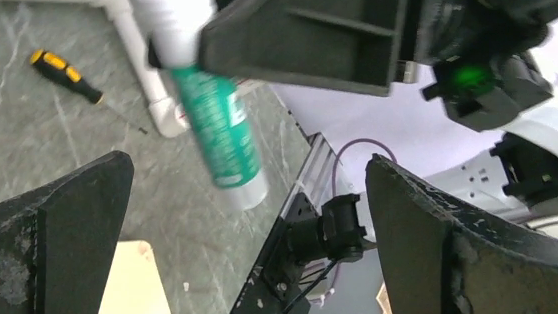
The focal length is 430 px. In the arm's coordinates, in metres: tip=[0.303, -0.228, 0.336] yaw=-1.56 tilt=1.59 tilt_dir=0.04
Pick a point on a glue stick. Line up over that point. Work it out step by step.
Glue stick: pixel (175, 2)
Going straight down, the gripper lands at: (246, 160)
Error right in the image: about -0.054 m
Error up in the image: about 0.013 m
Image right, in the arm's axes = (cos(yaw), sin(yaw)) = (cos(-1.56), sin(-1.56)) = (0.011, -1.000)
Image up, in the arm's axes = (-sin(yaw), cos(yaw)) = (1.000, 0.011)
Move = error right * image right + error up * image up = -0.054 * (0.011, -1.000) + 0.013 * (1.000, 0.011) = (0.012, 0.054) m
New position = tip + move = (0.303, -0.228) + (0.012, 0.054) = (0.315, -0.174) m
Length of the move = sqrt(0.012^2 + 0.054^2) = 0.055 m
Already lined up (within 0.02 m)? 0.055 >= 0.02, so no
